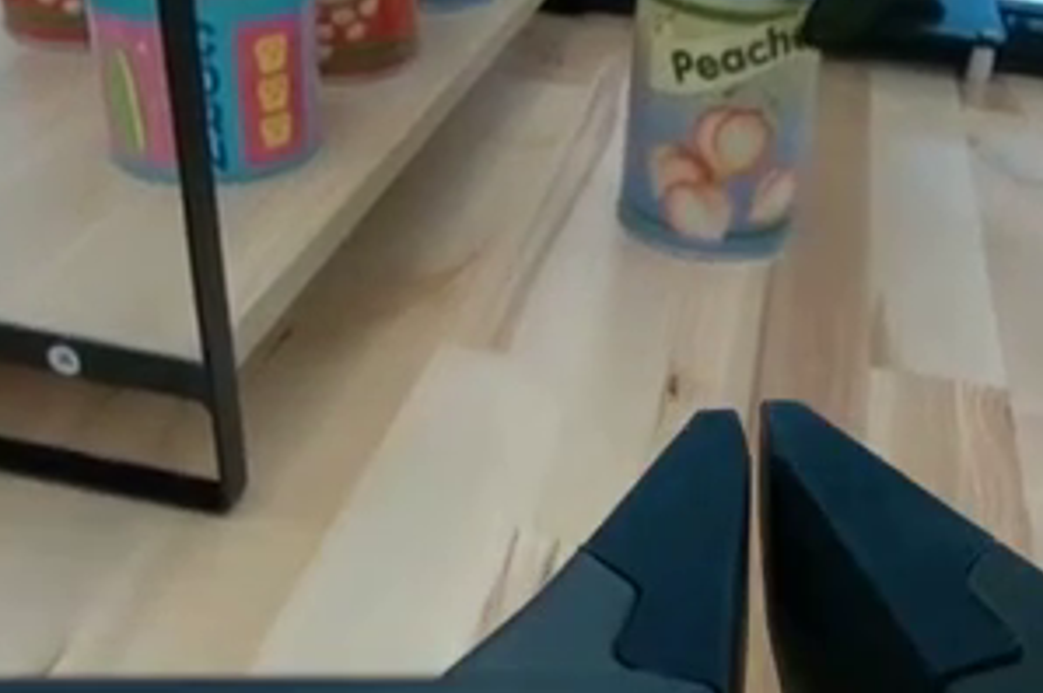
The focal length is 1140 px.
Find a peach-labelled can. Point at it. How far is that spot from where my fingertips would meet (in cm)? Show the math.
Where the fingertips would meet: at (746, 454), depth ~ 11.0 cm
Peach-labelled can: at (719, 110), depth ~ 37.6 cm
Ahead = object depth - fingertip depth = 37.6 - 11.0 = 26.6 cm
Right of the fingertips ~ 1.6 cm
Down from the fingertips ~ -6.7 cm
Straight-line distance = sqrt(ahead**2 + right**2 + down**2) = sqrt(26.6**2 + 1.6**2 + (-6.7)**2) = 27.5 cm
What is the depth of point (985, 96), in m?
0.564
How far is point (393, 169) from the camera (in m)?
0.357
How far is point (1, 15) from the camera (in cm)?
41.5
